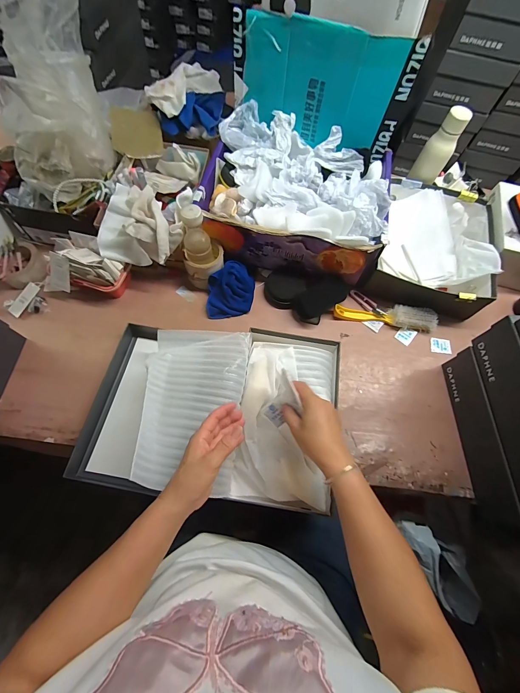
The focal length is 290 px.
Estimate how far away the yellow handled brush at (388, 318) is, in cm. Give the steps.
Opposite edges: (334, 307), (437, 322)
Actual size across the line of sight ≈ 23.7 cm
Size in the image = √((437 - 334)² + (322 - 307)²) = 104 px
Distance = focal length · actual size / size in the image = 290 · 23.7 / 104 = 66.1 cm
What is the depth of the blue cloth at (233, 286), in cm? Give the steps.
Opposite edges: (230, 260), (230, 318)
Actual size across the line of sight ≈ 12.9 cm
Size in the image = 318 - 260 = 58 px
Distance = focal length · actual size / size in the image = 290 · 12.9 / 58 = 64.5 cm
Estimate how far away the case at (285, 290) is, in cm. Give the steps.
Opposite edges: (263, 288), (306, 288)
Actual size across the line of sight ≈ 9.7 cm
Size in the image = 306 - 263 = 43 px
Distance = focal length · actual size / size in the image = 290 · 9.7 / 43 = 65.4 cm
